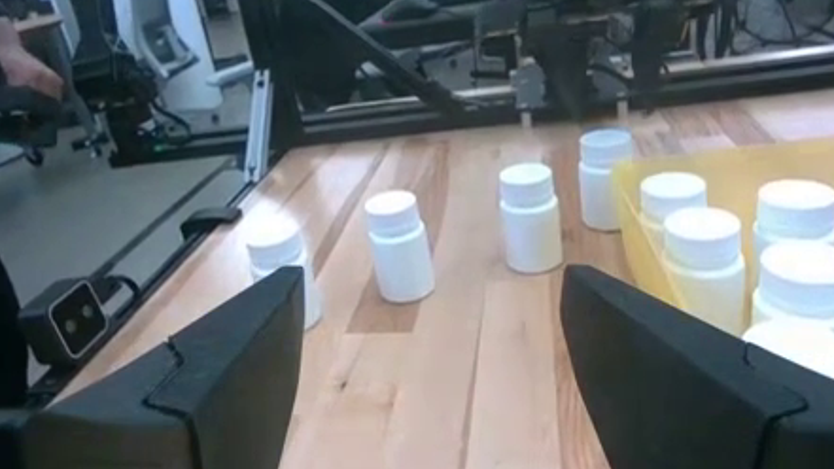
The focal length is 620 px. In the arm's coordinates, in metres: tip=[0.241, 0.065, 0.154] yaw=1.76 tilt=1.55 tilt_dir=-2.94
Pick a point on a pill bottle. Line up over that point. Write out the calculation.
Pill bottle: at (704, 261)
Going straight down, the gripper lands: below the image
Gap right in the image ≈ 0.139 m
Gap up in the image ≈ 0.180 m
Image right, in the arm's axes = (cos(yaw), sin(yaw)) = (cos(1.76), sin(1.76)) = (-0.188, 0.982)
Image up, in the arm's axes = (-sin(yaw), cos(yaw)) = (-0.982, -0.188)
Move = gap right · image right + gap up · image up = 0.139 · (-0.188, 0.982) + 0.180 · (-0.982, -0.188) = (-0.203, 0.103) m
Goal = tip + move = (0.241, 0.065) + (-0.203, 0.103) = (0.038, 0.168) m
Length of the move = √((-0.203)² + 0.103²) = 0.228 m
Lined up to begin with (within 0.02 m)? 0.228 ≥ 0.02, so no
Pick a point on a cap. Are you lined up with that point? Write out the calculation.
Cap: at (394, 216)
Going straight down, the gripper lands: below the image
Gap right in the image ≈ -0.018 m
Gap up in the image ≈ 0.272 m
Image right, in the arm's axes = (cos(yaw), sin(yaw)) = (cos(1.76), sin(1.76)) = (-0.188, 0.982)
Image up, in the arm's axes = (-sin(yaw), cos(yaw)) = (-0.982, -0.188)
Move = gap right · image right + gap up · image up = -0.018 · (-0.188, 0.982) + 0.272 · (-0.982, -0.188) = (-0.264, -0.069) m
Goal = tip + move = (0.241, 0.065) + (-0.264, -0.069) = (-0.023, -0.004) m
Length of the move = √((-0.264)² + (-0.069)²) = 0.273 m
Lined up (within 0.02 m)? 0.273 ≥ 0.02, so no
